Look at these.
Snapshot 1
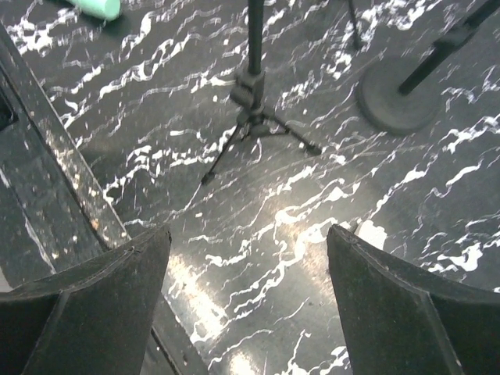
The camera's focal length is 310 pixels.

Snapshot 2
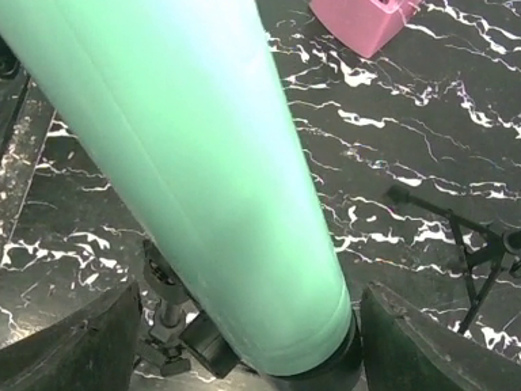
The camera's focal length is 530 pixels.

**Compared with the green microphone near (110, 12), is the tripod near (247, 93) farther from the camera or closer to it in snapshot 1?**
closer

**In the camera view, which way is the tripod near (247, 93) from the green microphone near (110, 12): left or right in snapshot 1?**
right

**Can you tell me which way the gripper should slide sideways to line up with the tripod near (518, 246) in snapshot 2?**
right

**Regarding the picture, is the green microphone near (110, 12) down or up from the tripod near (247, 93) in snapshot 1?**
up

